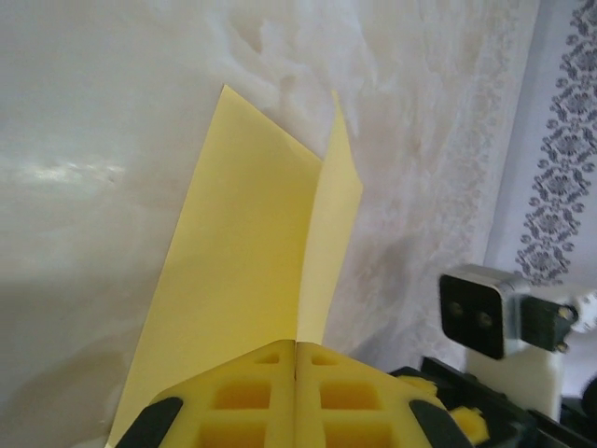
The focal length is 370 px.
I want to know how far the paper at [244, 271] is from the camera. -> 12.2 cm
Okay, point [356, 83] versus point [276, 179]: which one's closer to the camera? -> Point [276, 179]
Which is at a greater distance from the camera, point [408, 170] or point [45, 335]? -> Point [408, 170]
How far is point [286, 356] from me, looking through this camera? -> 8.1 cm
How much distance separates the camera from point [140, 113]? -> 8.3 cm
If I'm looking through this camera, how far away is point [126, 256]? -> 8.8 cm
